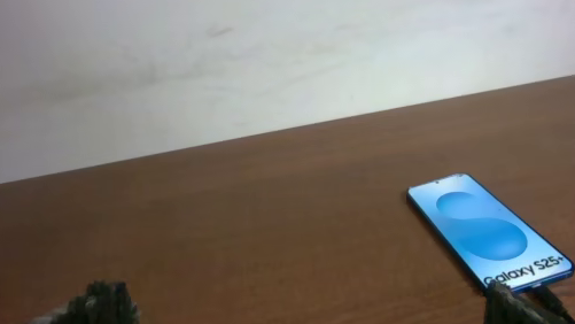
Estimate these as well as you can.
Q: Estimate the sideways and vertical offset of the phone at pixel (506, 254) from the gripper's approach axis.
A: 160mm right, 124mm down
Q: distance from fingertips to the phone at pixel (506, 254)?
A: 269mm
